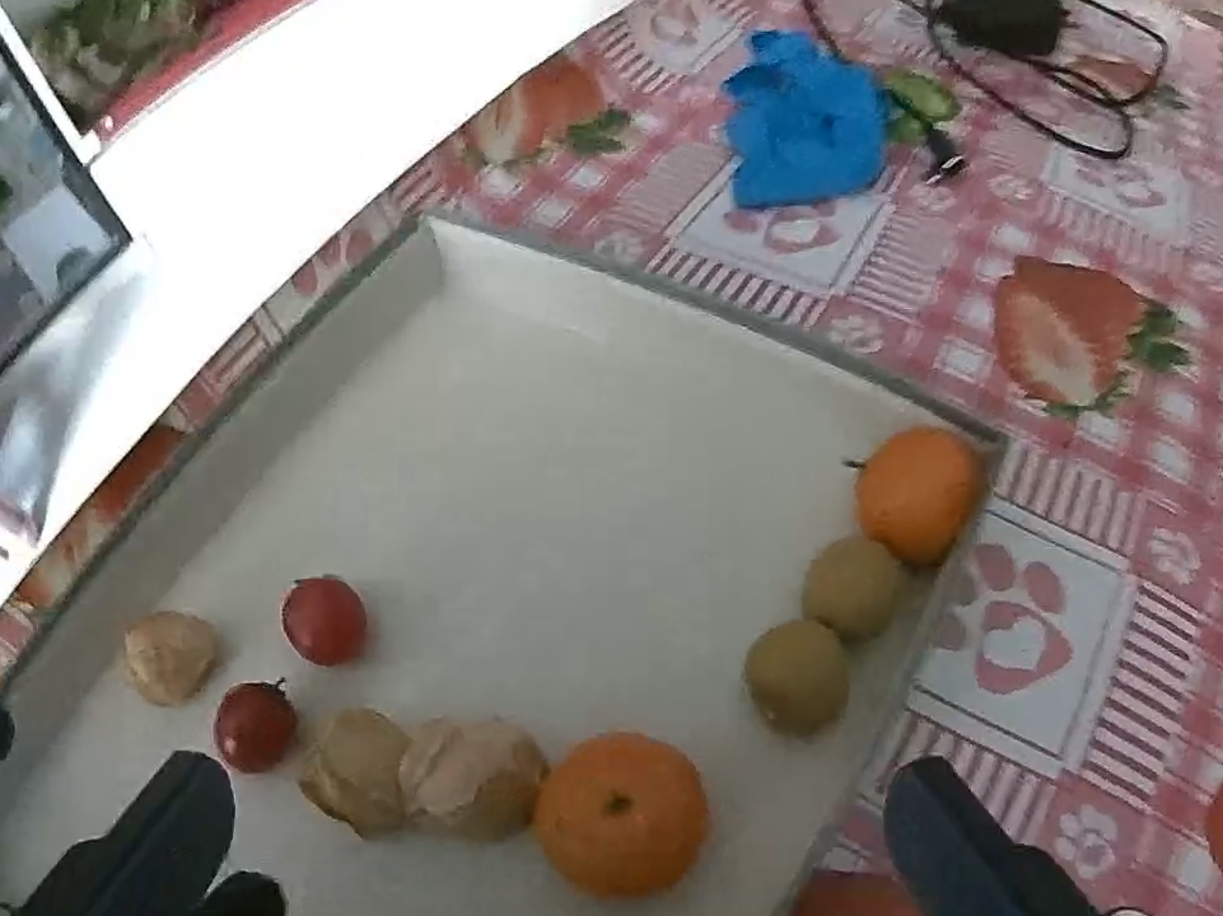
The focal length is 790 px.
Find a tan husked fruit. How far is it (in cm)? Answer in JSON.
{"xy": [797, 671], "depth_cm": 17.2}
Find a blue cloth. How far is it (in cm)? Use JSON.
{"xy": [811, 118], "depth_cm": 29.6}
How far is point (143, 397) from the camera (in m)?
1.13
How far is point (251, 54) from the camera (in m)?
1.26
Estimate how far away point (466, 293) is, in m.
0.28
